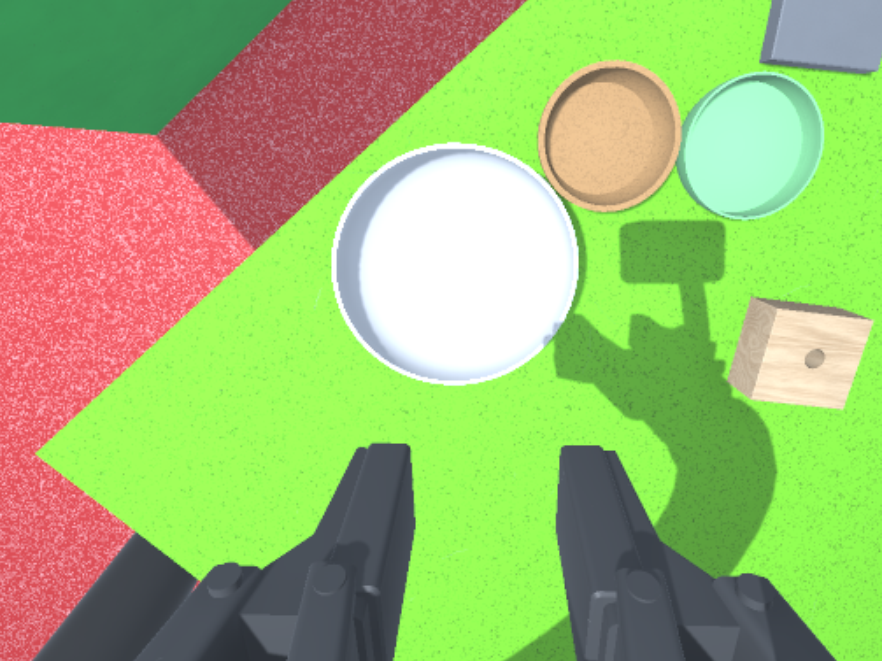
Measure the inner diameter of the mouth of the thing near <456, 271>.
0.15m.
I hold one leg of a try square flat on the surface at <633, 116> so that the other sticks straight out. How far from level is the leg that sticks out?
90°.
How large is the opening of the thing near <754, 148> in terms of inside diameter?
0.09m.
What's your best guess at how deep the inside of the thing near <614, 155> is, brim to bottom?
0.02m.
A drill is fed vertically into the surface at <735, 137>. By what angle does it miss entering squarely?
0°.
